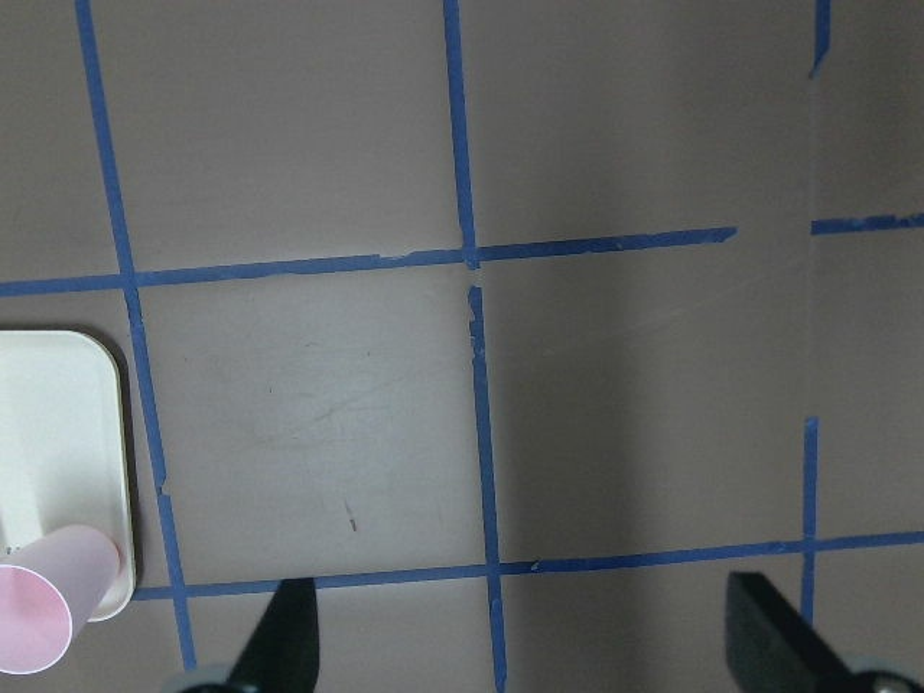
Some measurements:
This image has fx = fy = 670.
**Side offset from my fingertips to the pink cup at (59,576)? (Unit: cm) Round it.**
left by 28 centimeters

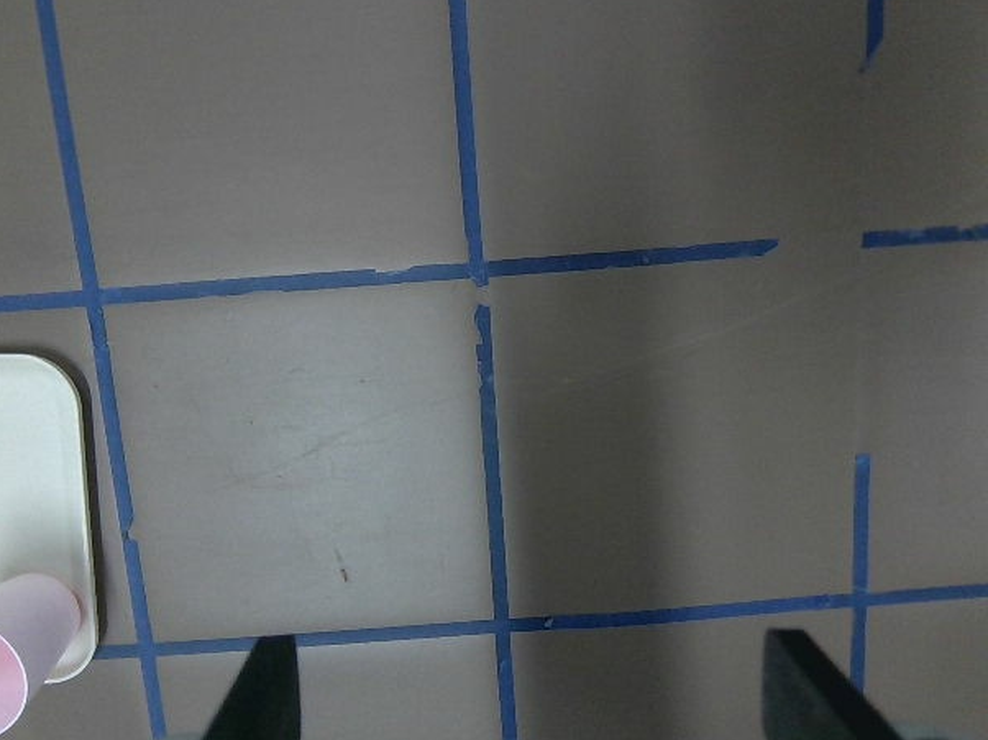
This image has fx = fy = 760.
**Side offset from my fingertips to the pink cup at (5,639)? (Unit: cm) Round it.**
left by 27 centimeters

